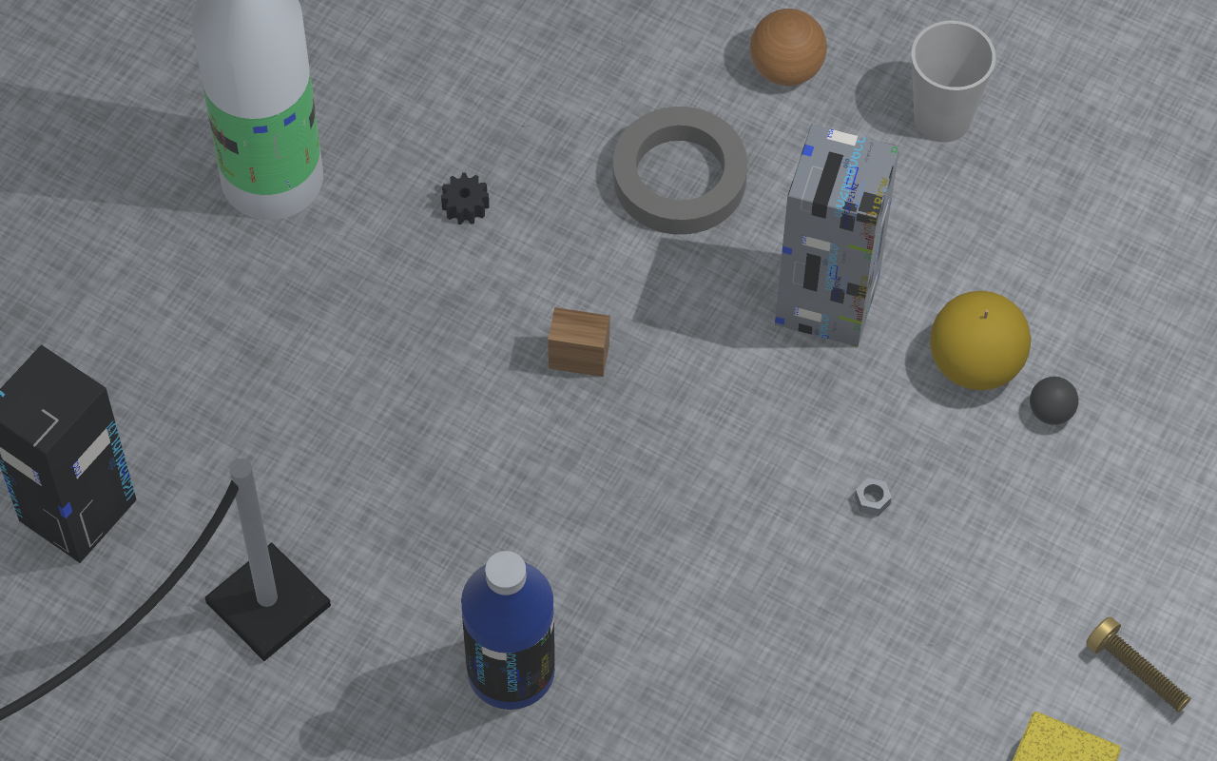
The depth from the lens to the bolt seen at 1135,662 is 8.3 ft.
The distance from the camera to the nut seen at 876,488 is 8.5 ft.
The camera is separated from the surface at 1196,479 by 8.6 ft.
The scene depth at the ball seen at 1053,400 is 8.6 ft.
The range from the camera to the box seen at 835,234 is 8.3 ft.
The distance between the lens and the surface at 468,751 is 8.2 ft.
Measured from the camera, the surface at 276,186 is 8.8 ft away.
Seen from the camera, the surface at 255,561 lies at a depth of 8.1 ft.
